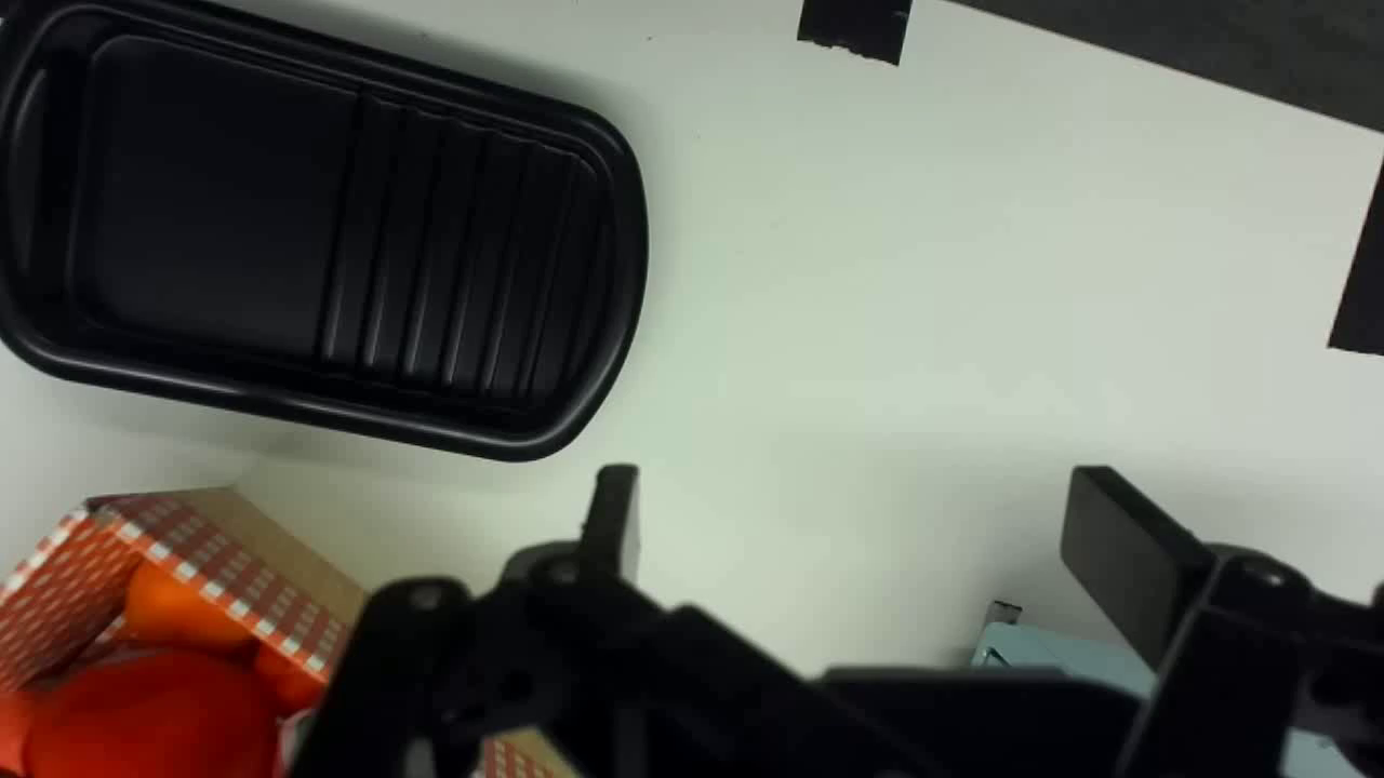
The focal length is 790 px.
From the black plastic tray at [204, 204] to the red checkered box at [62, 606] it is 7in.
